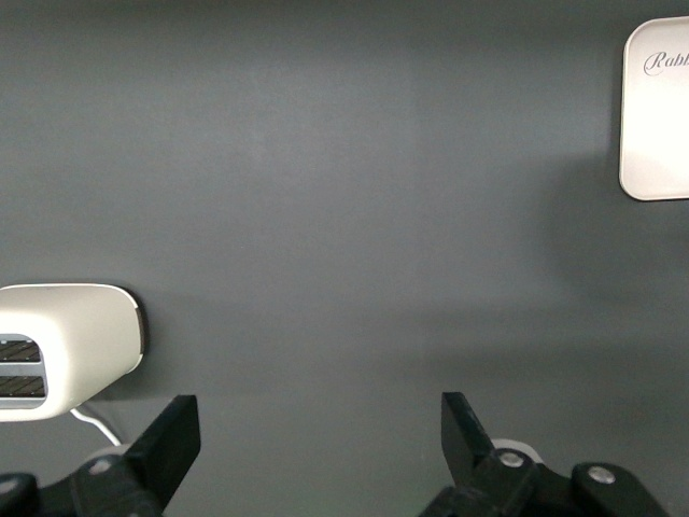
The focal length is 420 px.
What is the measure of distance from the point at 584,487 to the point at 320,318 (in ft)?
1.69

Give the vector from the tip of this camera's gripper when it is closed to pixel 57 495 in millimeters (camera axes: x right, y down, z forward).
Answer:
(-62, -4, -61)

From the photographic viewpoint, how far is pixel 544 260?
0.57 metres

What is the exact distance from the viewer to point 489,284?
0.58 meters

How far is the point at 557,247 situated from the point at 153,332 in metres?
0.59

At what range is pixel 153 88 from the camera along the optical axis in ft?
1.86

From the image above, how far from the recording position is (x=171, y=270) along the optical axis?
23.71 inches

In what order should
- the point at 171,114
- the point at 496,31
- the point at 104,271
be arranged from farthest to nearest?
the point at 104,271, the point at 171,114, the point at 496,31

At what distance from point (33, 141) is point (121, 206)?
0.497 feet

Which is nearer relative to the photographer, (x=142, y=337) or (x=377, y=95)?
(x=377, y=95)

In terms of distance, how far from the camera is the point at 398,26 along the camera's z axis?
54.0 cm

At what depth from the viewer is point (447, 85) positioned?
54.7cm

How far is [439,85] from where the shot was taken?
21.54 inches

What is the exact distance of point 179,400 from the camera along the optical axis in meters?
0.14

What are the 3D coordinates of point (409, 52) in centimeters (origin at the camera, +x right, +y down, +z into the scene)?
(8.1, -27.6, 54.3)

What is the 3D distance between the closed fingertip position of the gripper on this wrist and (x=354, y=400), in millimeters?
472

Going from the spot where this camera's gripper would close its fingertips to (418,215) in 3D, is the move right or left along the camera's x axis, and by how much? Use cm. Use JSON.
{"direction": "right", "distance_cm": 10.7}

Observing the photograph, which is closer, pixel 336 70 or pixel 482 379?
pixel 336 70

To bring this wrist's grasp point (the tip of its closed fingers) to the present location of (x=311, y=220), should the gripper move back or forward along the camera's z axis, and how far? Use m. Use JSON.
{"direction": "forward", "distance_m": 0.417}

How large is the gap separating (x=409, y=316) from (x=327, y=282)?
0.12 meters

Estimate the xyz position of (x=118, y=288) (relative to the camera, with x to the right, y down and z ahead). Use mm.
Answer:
(-330, 36, 598)

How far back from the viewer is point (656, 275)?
1.858 ft

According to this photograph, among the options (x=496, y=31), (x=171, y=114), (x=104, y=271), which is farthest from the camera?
(x=104, y=271)

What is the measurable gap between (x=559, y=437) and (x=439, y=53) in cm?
56.6

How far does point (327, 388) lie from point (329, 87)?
422 mm

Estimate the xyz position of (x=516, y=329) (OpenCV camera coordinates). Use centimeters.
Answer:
(23.8, 9.3, 58.7)

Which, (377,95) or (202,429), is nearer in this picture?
(377,95)
